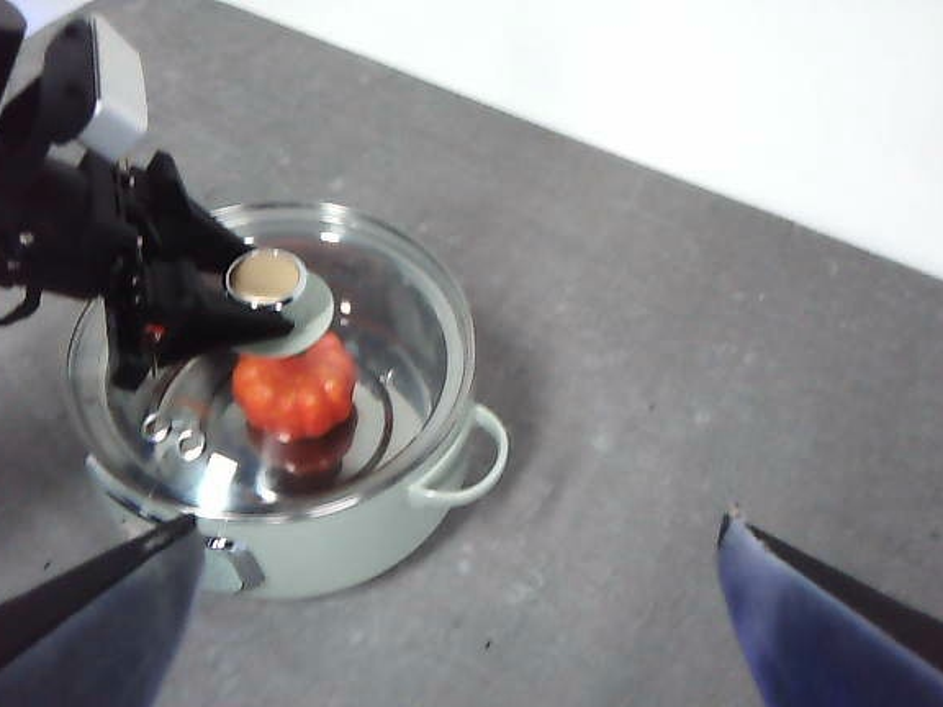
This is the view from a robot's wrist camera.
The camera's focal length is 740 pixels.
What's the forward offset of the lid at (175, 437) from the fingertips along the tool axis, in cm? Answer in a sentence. Only counting the approach direction, the lid at (175, 437) is forward of the fingertip plane by 24.3 cm.
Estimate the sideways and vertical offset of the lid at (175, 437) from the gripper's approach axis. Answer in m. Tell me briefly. Move 0.152 m to the left and 0.094 m down.
